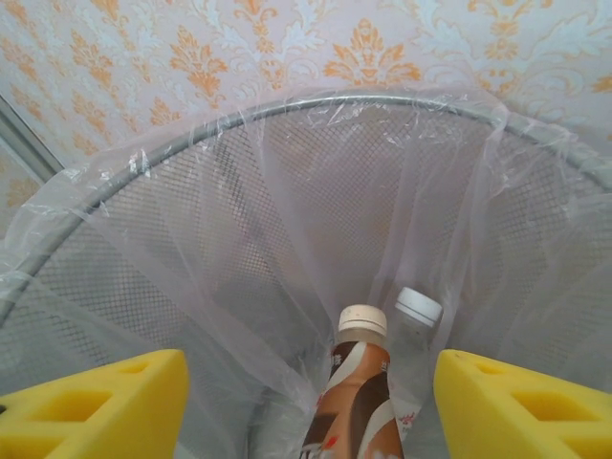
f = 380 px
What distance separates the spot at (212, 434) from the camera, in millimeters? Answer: 291
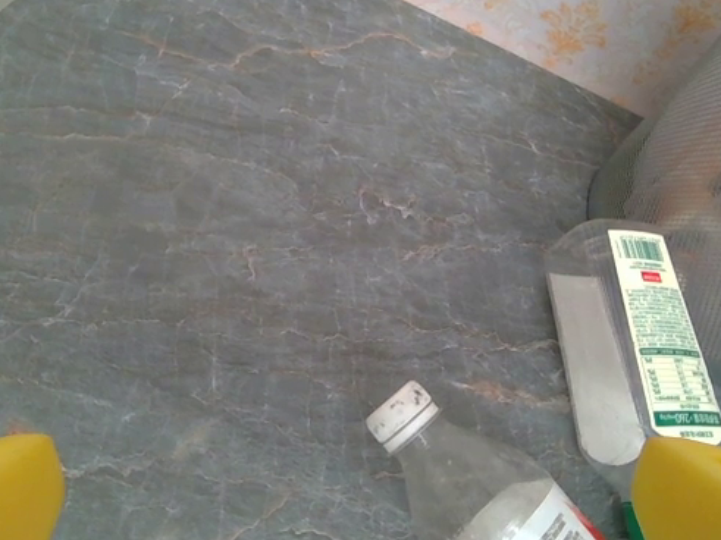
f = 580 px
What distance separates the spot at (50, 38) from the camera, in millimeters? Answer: 363
